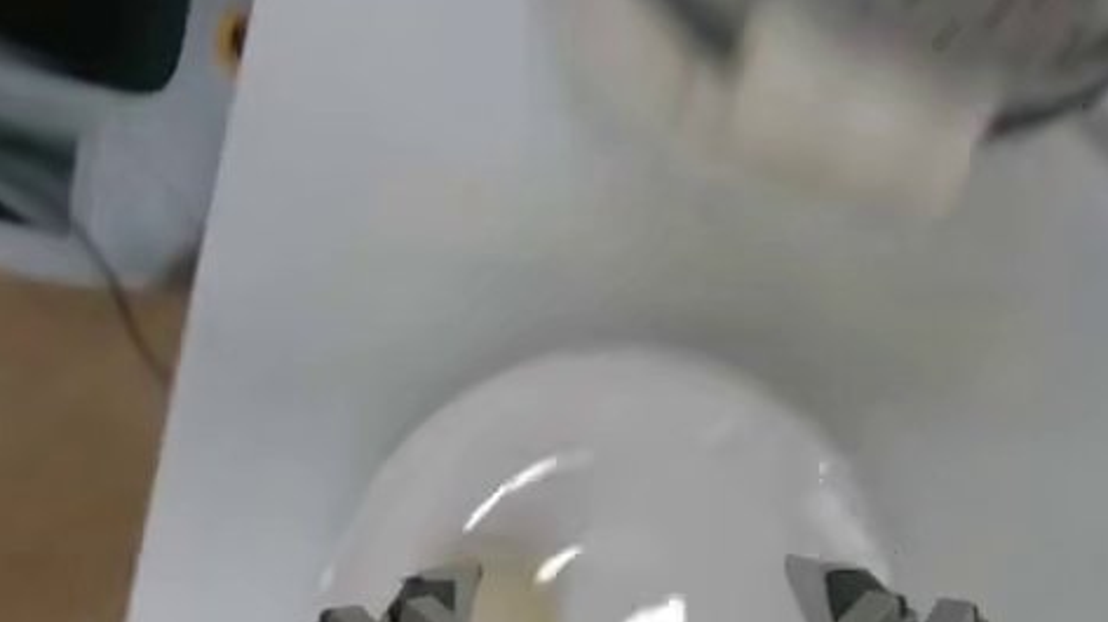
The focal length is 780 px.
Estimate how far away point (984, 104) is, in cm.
24.3
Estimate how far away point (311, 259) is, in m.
0.402
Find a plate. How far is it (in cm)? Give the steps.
Pixel: (618, 456)
Opposite edges: (362, 497), (857, 497)
Apparent size = 857 - 362 = 495 px
Actual size: about 27.6 cm
Distance from the camera = focal length * actual size / apparent size = 780 * 27.6 / 495 = 43.5 cm
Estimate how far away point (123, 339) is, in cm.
105.8
